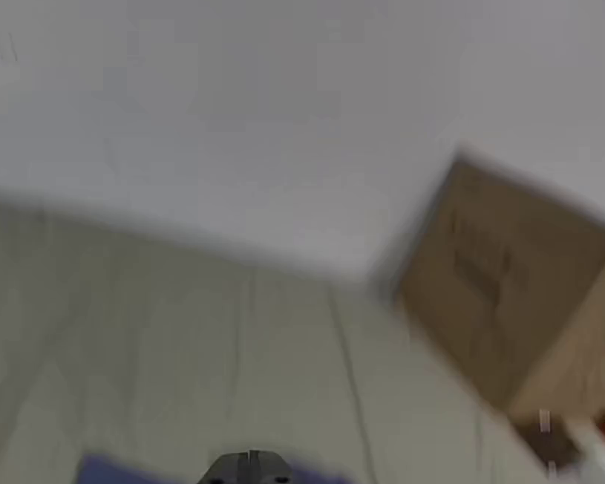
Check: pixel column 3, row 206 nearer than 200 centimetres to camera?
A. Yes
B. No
A. Yes
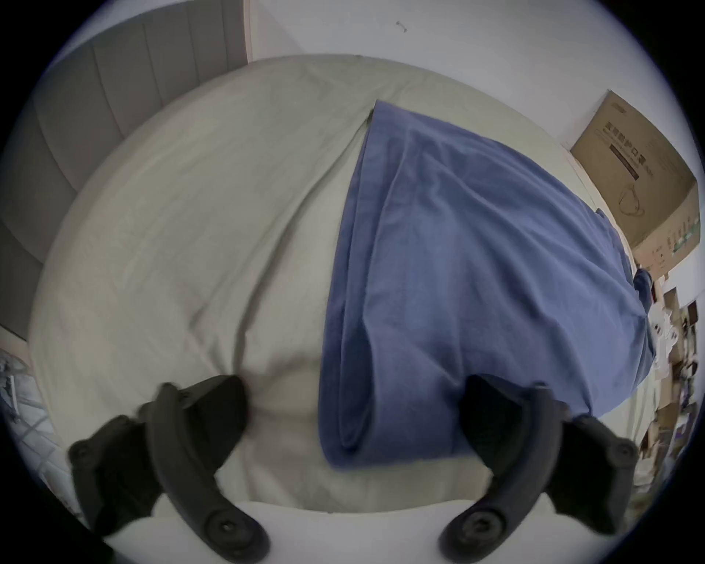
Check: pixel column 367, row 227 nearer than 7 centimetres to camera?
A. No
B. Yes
A. No
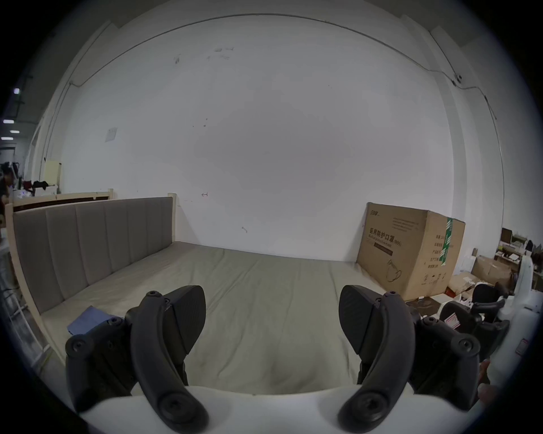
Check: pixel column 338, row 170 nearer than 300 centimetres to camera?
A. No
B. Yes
B. Yes
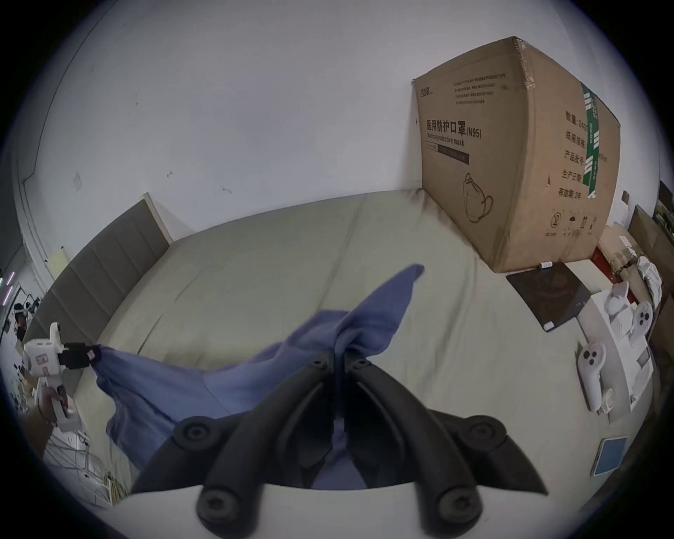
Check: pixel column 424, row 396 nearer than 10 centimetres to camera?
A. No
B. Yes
A. No
